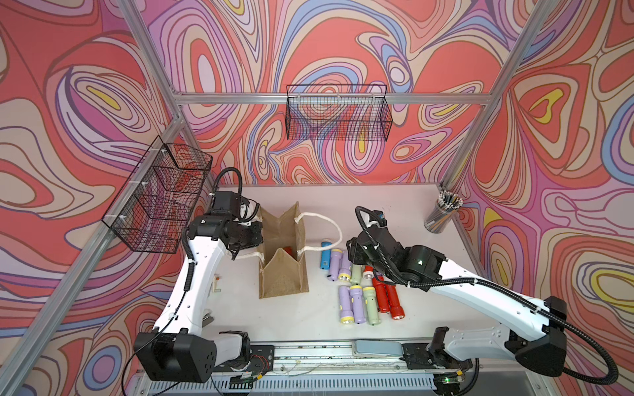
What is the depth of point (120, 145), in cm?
68.6
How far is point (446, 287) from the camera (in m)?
0.448
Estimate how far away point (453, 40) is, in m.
0.785
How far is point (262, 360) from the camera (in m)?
0.741
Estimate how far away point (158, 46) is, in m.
0.785
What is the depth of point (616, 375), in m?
0.365
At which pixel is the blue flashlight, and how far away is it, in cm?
(325, 261), 93.3 cm
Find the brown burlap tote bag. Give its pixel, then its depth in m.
(282, 268), 0.781 m
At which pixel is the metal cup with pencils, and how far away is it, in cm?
(447, 203), 91.9 cm
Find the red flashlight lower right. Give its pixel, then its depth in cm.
(397, 312), 81.3 cm
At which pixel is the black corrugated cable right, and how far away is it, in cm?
(613, 380), 37.1 cm
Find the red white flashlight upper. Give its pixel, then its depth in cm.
(367, 280), 90.4 cm
